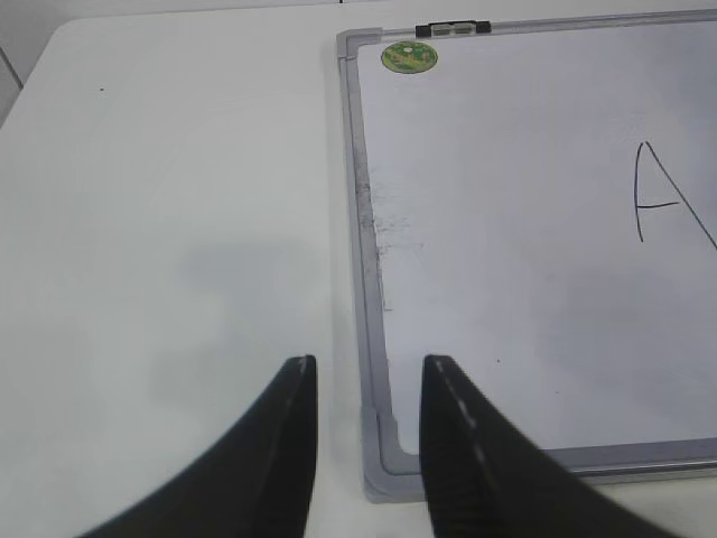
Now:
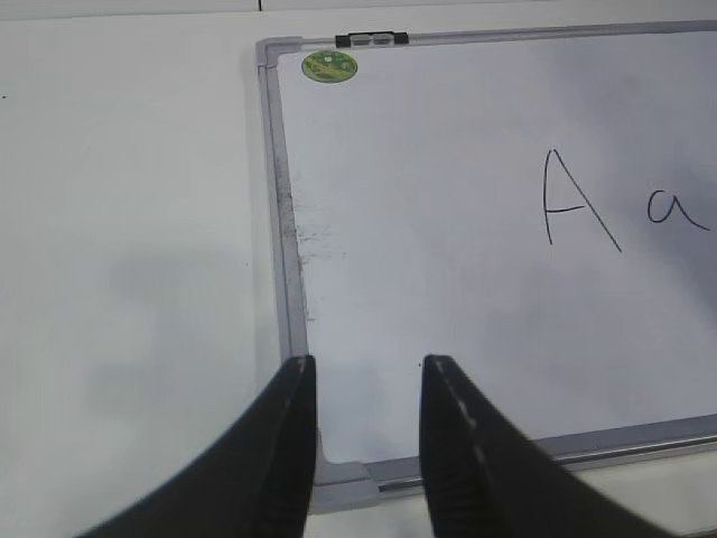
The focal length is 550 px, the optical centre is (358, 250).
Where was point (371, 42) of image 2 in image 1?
[452, 31]
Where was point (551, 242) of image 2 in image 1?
[642, 240]
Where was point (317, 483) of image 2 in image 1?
[392, 472]
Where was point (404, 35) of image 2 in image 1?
[487, 24]
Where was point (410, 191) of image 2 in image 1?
[490, 184]
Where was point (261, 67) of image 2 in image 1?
[341, 59]
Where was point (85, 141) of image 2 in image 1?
[176, 132]
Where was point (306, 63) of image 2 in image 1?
[385, 54]
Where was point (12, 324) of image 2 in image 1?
[111, 303]
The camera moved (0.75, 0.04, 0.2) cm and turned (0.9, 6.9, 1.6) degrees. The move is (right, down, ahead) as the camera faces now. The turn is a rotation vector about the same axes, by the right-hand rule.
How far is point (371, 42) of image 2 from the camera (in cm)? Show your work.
In image 1: (452, 31)
Lens distortion: small
Corrected for the turn = (452, 31) rotated by (-0.9, -6.9, -1.6) degrees = (379, 42)
Shift in x = 379 - 371 = 8 px, too small to triangulate
Estimated depth ≈ 55.9 cm
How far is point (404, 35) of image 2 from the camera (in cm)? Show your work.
In image 1: (487, 24)
Lens distortion: small
Corrected for the turn = (487, 24) rotated by (-0.9, -6.9, -1.6) degrees = (412, 36)
Shift in x = 412 - 404 = 8 px, too small to triangulate
Estimated depth ≈ 56.5 cm
